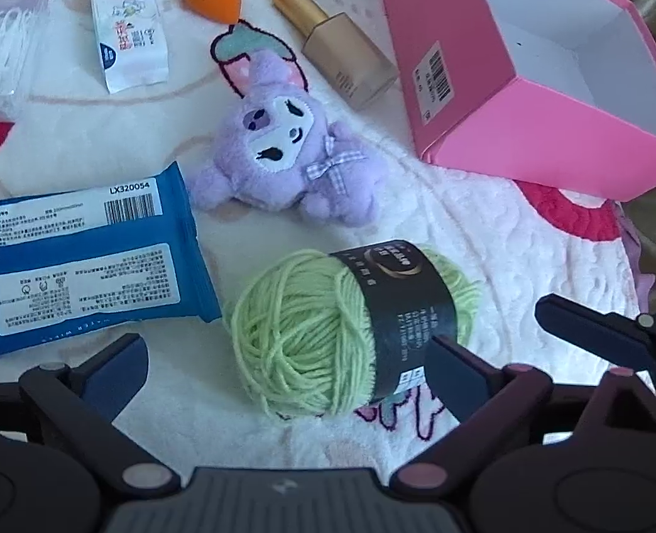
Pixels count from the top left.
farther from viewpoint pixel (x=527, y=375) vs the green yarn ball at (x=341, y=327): The green yarn ball at (x=341, y=327)
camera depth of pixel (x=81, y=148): 23cm
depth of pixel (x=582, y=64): 46cm
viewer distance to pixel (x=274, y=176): 24cm
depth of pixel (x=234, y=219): 25cm
